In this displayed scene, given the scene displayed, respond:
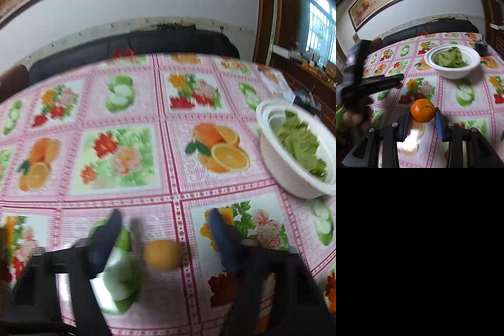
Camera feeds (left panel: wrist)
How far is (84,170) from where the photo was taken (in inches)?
6.43

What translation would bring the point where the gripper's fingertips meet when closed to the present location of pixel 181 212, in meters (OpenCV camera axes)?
(0.015, 0.004, 0.008)

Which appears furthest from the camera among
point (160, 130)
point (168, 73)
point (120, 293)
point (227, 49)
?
point (227, 49)

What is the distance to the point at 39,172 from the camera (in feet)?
0.522

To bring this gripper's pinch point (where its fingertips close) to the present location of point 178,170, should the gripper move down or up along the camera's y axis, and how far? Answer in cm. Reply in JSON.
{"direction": "up", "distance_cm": 3.3}

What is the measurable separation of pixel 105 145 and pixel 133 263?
0.137 metres

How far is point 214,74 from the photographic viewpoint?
10.54 inches

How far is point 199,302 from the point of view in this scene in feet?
0.295

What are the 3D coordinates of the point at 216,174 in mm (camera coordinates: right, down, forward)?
(51, 6, 162)

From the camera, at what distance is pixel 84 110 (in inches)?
8.36

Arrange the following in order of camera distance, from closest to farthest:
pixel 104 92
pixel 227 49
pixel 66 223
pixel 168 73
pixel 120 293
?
pixel 120 293 < pixel 66 223 < pixel 104 92 < pixel 168 73 < pixel 227 49

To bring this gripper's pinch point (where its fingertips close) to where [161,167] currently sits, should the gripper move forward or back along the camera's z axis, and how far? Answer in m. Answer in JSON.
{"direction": "forward", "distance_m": 0.037}

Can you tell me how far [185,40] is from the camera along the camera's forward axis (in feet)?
3.041

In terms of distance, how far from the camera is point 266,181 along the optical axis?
0.155 m

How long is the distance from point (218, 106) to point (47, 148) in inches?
10.62

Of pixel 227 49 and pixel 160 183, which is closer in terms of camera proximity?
pixel 160 183

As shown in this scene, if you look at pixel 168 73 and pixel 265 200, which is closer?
pixel 265 200

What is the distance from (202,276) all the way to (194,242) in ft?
0.100

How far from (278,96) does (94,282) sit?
1.459 ft

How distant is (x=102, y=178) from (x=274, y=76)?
494mm

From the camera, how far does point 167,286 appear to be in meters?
0.099

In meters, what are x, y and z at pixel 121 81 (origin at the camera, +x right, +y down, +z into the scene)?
(-0.080, -0.148, 0.236)

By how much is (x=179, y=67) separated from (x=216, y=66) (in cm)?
8.7

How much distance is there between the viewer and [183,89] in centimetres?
24.3

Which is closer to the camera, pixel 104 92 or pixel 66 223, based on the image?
pixel 66 223

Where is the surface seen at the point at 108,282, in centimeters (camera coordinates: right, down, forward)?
(-4.8, 9.3, 9.8)

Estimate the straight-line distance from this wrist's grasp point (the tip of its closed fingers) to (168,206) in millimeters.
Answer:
12
